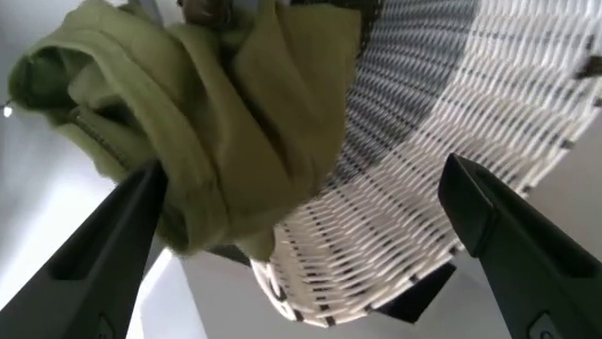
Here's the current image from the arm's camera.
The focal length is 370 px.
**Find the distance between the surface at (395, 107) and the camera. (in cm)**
45.0 cm

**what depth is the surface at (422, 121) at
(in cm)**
41.7 cm

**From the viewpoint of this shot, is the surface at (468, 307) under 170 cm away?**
yes

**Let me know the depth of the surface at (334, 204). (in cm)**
40.6 cm

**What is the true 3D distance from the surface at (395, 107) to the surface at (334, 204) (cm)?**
14.4 cm

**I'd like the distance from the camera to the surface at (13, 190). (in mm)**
524 mm

